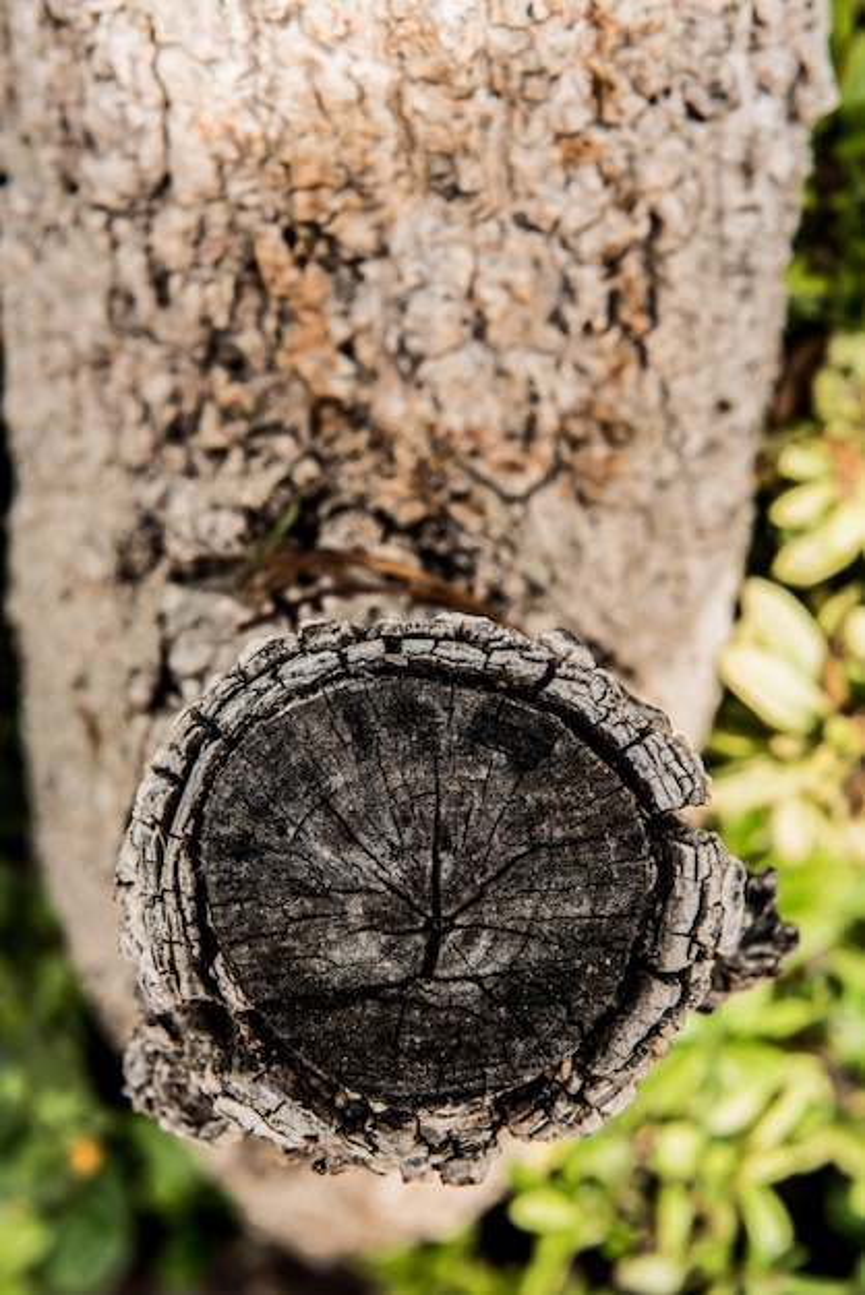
> The green leaf seen at (772, 687) is how far from the camera? In cm, please. Just the number.
56.1
> The knot in wood is how far from the camera? In cm, please. Just the number.
34.7
> The dark wood center is how far from the camera? In cm, please. Just the number.
34.7
> The spot at (714, 582) is how far from the camera? In cm, please. Just the number.
52.0
